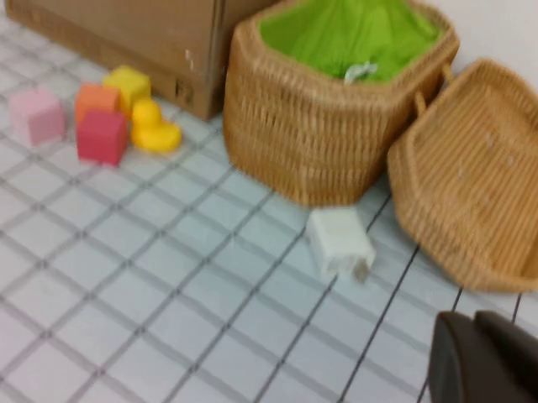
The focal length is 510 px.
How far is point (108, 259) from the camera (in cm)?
41.0
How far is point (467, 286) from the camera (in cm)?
45.8
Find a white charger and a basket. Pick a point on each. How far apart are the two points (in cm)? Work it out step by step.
White charger: pixel (342, 249), depth ≈ 42.5 cm
Basket: pixel (311, 134), depth ≈ 44.7 cm
Offset in the image plane ≈ 10.2 cm
Depth offset = 44.7 - 42.5 = 2.2 cm
Straight-line distance = √(offset in the image plane² + depth offset²) = √(10.2² + 2.2²) = 10.4 cm
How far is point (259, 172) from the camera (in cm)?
50.7
